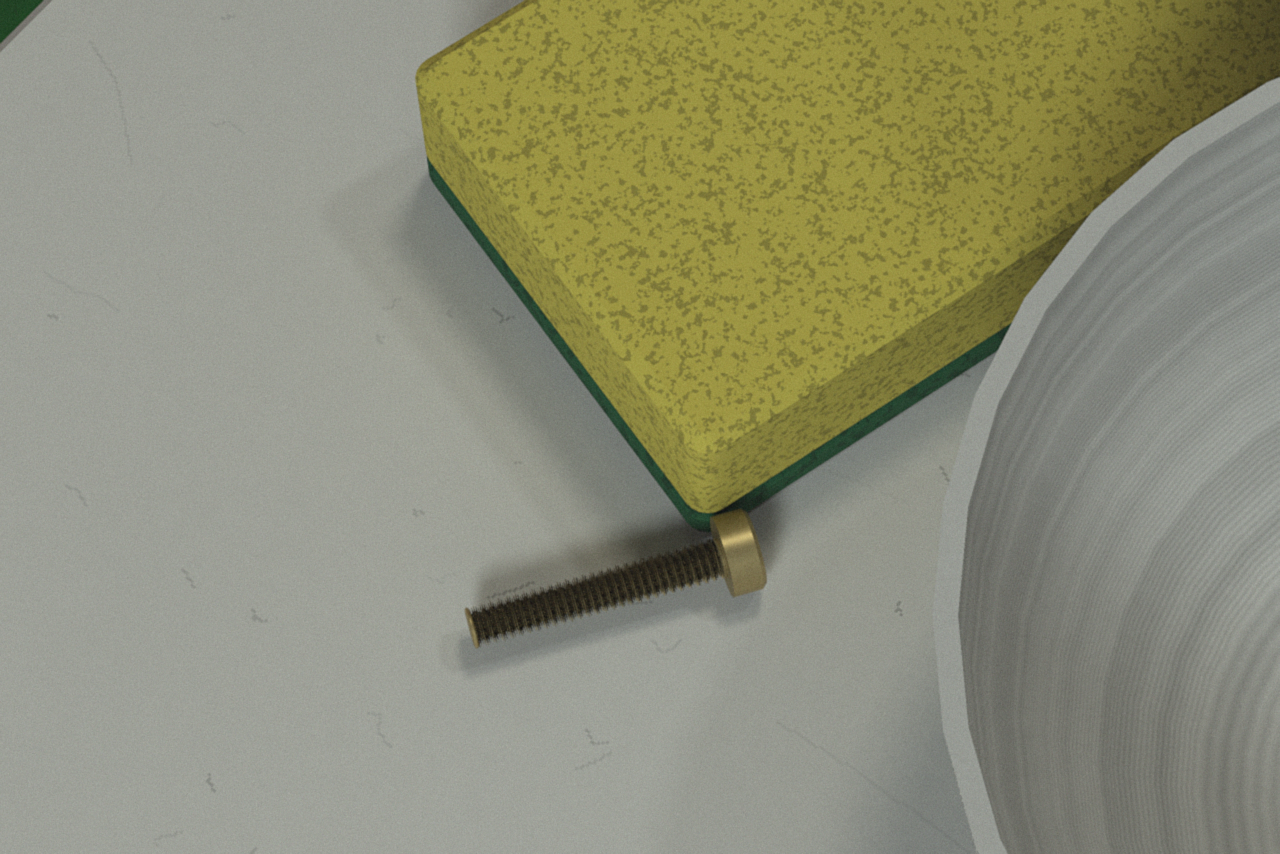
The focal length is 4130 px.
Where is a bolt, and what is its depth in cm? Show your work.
Location: (637, 580)
Edge pixels: (469, 629), (759, 546)
Size in pixels = sqrt((759 - 469)^2 + (629 - 546)^2) = 302 px
Physical size: about 4.1 cm
Depth = focal length * physical size / size in pixels = 4130 * 4.1 / 302 = 56.1 cm
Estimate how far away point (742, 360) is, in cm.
54.6
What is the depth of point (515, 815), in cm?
55.3
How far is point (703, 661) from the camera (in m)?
0.562
